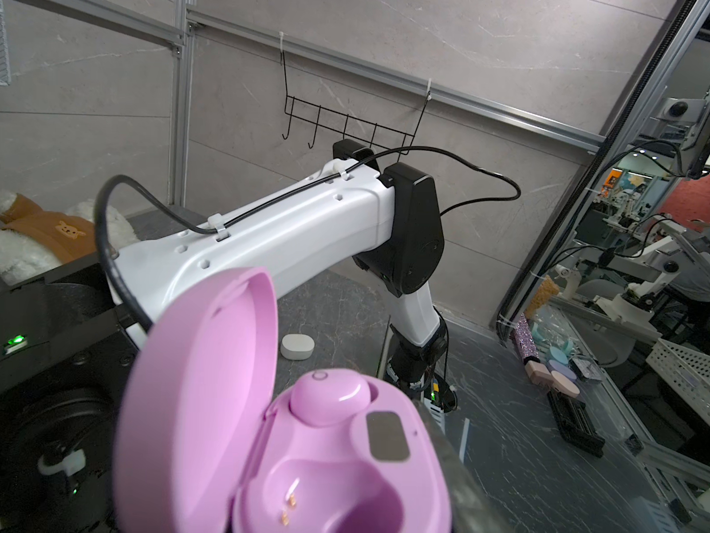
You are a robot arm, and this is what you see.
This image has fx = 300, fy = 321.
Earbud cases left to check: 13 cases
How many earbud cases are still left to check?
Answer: 13 cases
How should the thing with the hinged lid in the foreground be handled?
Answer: Hold it steady by its base and close the lid gently so the hinge isn't strained.
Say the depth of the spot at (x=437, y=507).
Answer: 5.6 centimeters
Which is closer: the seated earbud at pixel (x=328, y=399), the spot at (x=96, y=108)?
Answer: The seated earbud at pixel (x=328, y=399)
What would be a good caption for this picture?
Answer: An open pink earbud case in front of a white and black robot arm at a workstation.
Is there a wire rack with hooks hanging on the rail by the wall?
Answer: Yes, a black wire rack with hooks hangs from the metal rail.
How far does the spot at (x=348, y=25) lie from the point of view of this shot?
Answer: 65.3 centimeters
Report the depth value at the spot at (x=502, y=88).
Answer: 63.5 centimeters
